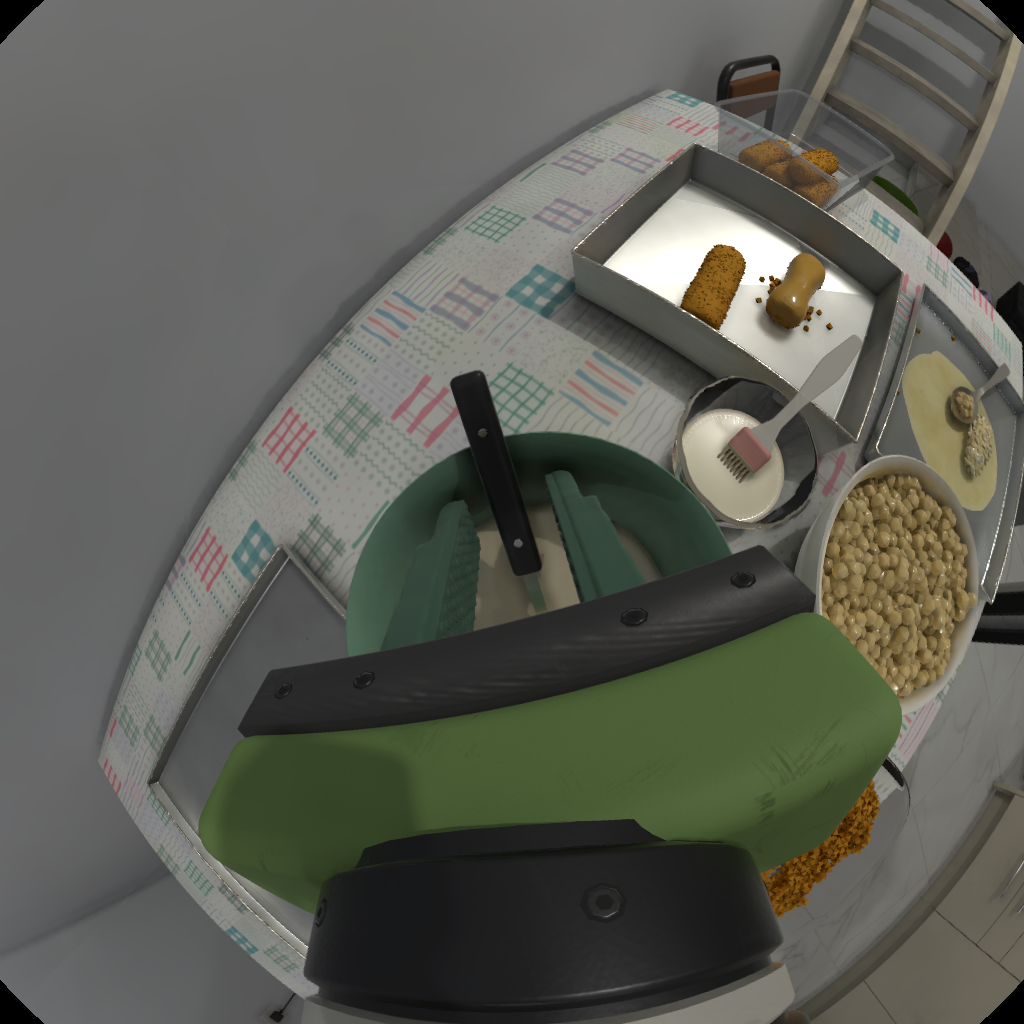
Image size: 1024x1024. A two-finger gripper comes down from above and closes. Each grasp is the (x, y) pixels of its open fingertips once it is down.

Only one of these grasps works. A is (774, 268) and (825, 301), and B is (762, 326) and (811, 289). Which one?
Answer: A

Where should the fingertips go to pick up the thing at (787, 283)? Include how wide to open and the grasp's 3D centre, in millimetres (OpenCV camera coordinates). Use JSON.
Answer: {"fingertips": [[768, 278], [816, 312]], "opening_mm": 47, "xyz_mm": [218, -169, 243]}

